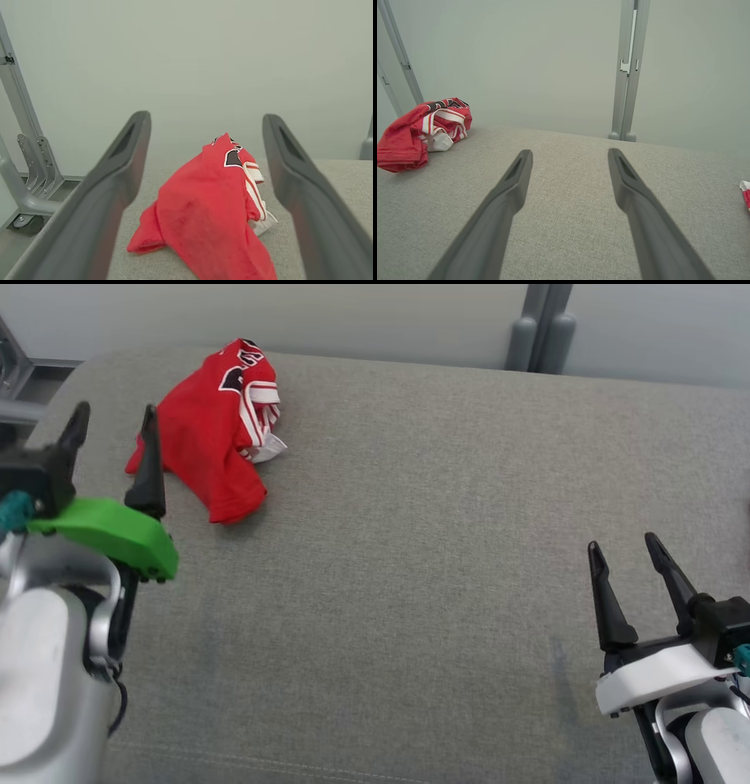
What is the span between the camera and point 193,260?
0.304 meters

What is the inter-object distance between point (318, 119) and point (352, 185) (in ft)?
0.926

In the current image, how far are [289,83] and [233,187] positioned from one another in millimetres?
384

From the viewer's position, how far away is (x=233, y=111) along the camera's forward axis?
0.622m

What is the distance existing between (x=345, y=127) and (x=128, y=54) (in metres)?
0.526

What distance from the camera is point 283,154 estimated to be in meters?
0.090

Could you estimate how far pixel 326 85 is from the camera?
1.925ft

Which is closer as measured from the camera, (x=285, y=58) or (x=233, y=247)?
(x=233, y=247)

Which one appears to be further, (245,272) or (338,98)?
(338,98)

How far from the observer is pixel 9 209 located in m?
0.762

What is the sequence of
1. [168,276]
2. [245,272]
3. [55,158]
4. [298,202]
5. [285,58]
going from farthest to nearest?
[55,158] → [285,58] → [168,276] → [245,272] → [298,202]

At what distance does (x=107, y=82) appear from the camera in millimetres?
610

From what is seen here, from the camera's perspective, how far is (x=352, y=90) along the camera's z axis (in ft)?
1.952

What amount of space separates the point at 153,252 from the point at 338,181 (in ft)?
0.892

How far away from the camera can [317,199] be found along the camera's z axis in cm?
7.7

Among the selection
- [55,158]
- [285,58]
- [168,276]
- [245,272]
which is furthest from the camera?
[55,158]

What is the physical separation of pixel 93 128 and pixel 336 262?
67.5 centimetres

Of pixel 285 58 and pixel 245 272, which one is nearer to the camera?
pixel 245 272

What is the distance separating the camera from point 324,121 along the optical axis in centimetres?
64.1

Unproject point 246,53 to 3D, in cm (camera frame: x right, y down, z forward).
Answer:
(12.1, -17.4, 54.4)

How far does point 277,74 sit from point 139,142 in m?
0.536

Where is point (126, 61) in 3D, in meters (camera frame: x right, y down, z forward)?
(-0.124, -0.164, 0.575)

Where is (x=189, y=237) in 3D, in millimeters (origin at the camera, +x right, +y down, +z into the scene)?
(3, 102, 307)
